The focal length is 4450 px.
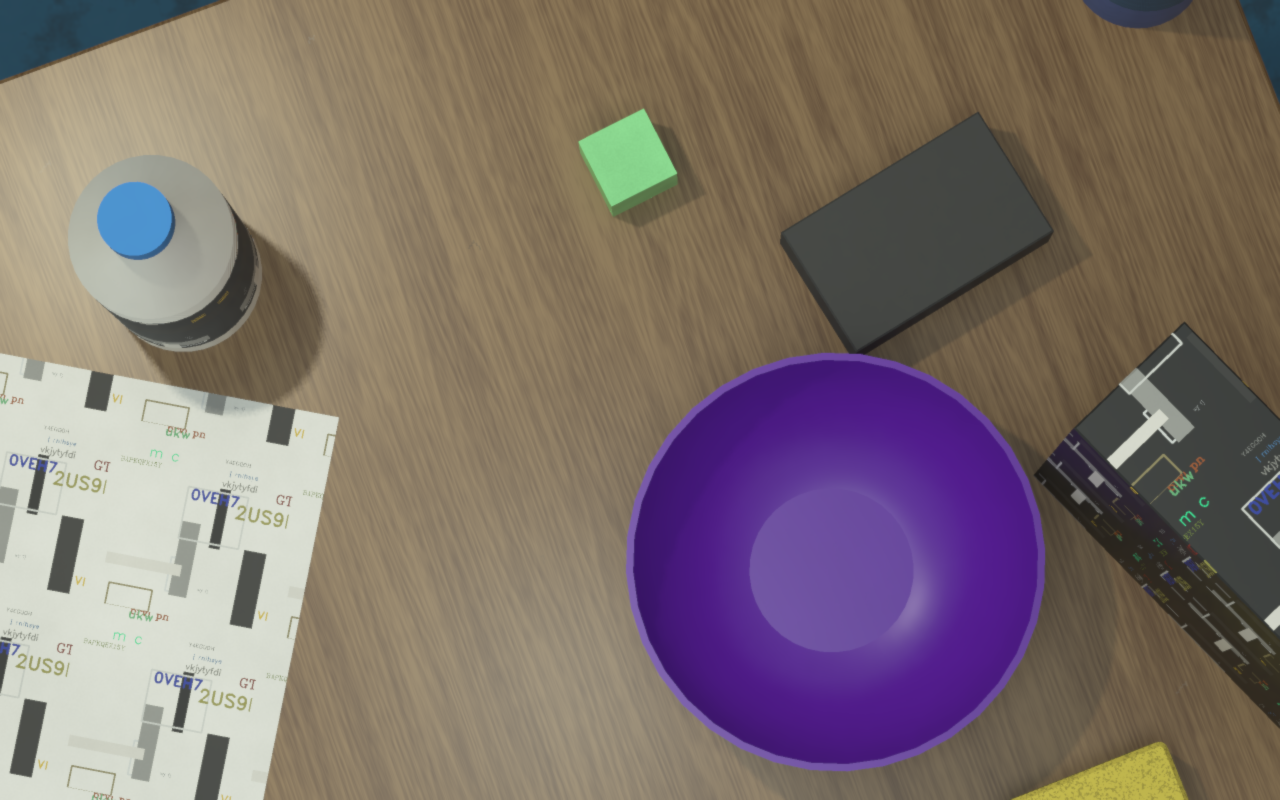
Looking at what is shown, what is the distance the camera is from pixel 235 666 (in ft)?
6.350

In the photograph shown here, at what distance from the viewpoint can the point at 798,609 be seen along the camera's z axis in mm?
1930

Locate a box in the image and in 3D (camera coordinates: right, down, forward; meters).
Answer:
(916, 236), at (0.119, -0.070, 1.914)

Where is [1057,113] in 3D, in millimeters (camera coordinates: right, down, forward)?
(183, -126, 1955)

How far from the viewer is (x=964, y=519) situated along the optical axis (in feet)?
6.301

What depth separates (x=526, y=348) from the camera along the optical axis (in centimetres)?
194.8

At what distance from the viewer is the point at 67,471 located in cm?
194.5

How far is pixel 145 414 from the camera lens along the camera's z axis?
194.7 centimetres

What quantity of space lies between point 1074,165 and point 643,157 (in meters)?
0.191

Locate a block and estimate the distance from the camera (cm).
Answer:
(628,162), 192.3 cm

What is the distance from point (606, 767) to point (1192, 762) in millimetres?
254

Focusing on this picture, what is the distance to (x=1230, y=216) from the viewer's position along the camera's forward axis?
1.949m

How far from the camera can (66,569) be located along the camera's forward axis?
1941 mm

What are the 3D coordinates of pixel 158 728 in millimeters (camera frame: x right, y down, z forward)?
(-209, 143, 1933)

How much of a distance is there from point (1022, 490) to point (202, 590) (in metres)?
0.360

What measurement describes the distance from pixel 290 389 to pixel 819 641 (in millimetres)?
256
